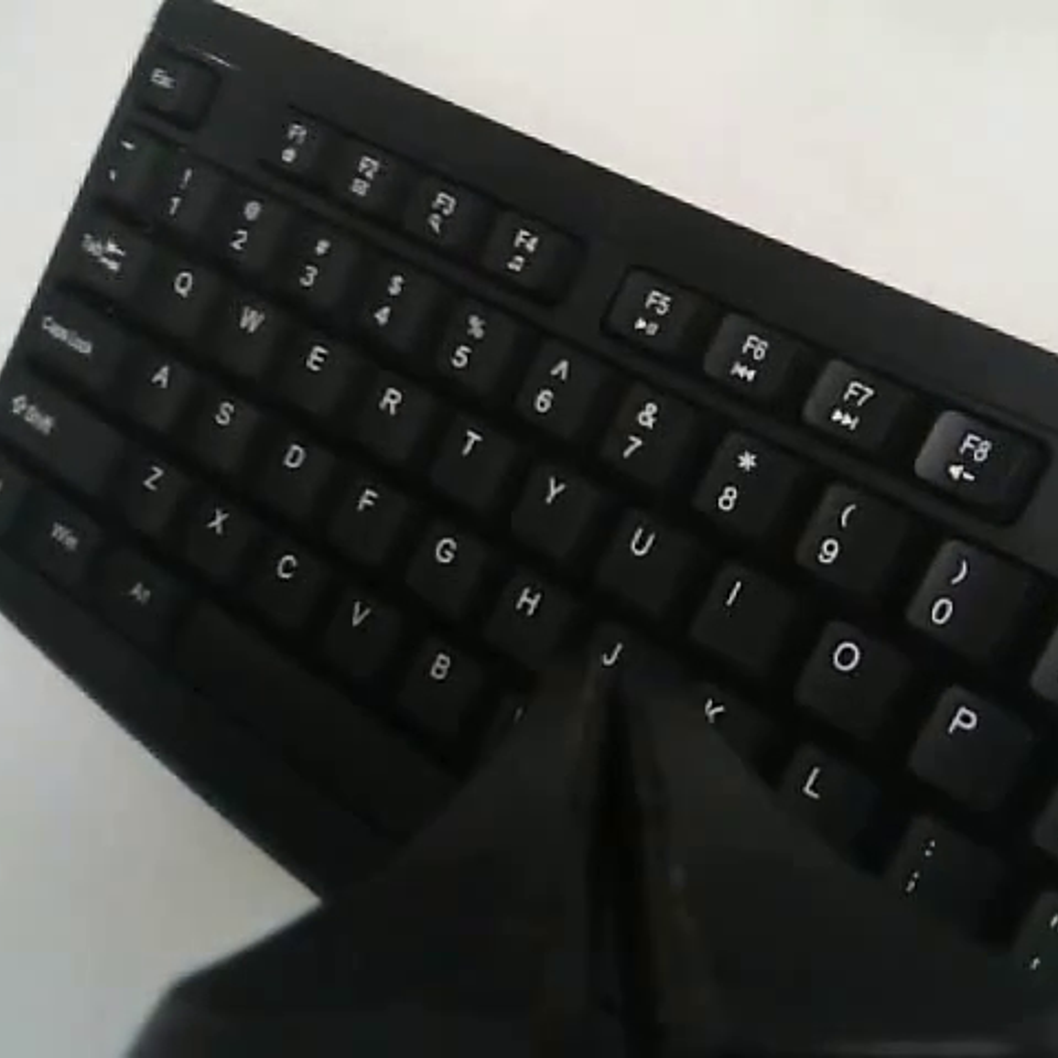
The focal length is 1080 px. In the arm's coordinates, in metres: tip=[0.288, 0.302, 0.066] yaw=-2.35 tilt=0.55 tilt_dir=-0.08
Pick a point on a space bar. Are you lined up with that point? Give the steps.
Space bar: at (338, 743)
Spot straight below the gripper: (736, 712)
Gap right in the picture ≈ -0.077 m
Gap up in the picture ≈ -0.012 m
Picture right, in the arm's axes = (cos(yaw), sin(yaw)) = (cos(-2.35), sin(-2.35)) = (-0.703, -0.711)
Picture up, in the arm's axes = (-sin(yaw), cos(yaw)) = (0.711, -0.703)
Move = gap right · picture right + gap up · picture up = -0.077 · (-0.703, -0.711) + (-0.012) · (0.711, -0.703) = (0.046, 0.063) m
Goal = tip + move = (0.288, 0.302) + (0.046, 0.063) = (0.334, 0.365) m
Distance to move = √(0.046² + 0.063²) = 0.078 m
Lined up (within 0.02 m)? 0.078 ≥ 0.02, so no
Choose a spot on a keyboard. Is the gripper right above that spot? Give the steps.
Keyboard: at (386, 402)
Spot straight below the gripper: (736, 712)
Gap right in the picture ≈ -0.069 m
Gap up in the picture ≈ 0.053 m
Picture right, in the arm's axes = (cos(yaw), sin(yaw)) = (cos(-2.35), sin(-2.35)) = (-0.703, -0.711)
Picture up, in the arm's axes = (-sin(yaw), cos(yaw)) = (0.711, -0.703)
Move = gap right · picture right + gap up · picture up = -0.069 · (-0.703, -0.711) + 0.053 · (0.711, -0.703) = (0.086, 0.012) m
Goal = tip + move = (0.288, 0.302) + (0.086, 0.012) = (0.374, 0.314) m
Distance to move = √(0.086² + 0.012²) = 0.087 m
Lined up (within 0.02 m)? 0.087 ≥ 0.02, so no
